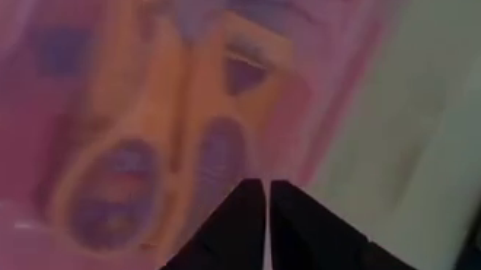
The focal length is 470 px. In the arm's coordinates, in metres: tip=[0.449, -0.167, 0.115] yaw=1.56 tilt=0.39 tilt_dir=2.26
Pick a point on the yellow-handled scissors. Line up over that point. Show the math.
Yellow-handled scissors: pixel (153, 120)
Going straight down, the gripper lands at: (176, 141)
Gap right in the picture ≈ -0.010 m
Gap up in the picture ≈ 0.010 m
Picture right, in the arm's axes = (cos(yaw), sin(yaw)) = (cos(1.56), sin(1.56)) = (0.011, 1.000)
Picture up, in the arm's axes = (-sin(yaw), cos(yaw)) = (-1.000, 0.011)
Move = gap right · picture right + gap up · picture up = -0.010 · (0.011, 1.000) + 0.010 · (-1.000, 0.011) = (-0.010, -0.010) m
Target = tip + move = (0.449, -0.167) + (-0.010, -0.010) = (0.439, -0.177) m
Distance to move = √((-0.010)² + (-0.010)²) = 0.014 m
Lined up to begin with (within 0.02 m)? 0.014 < 0.02, so yes
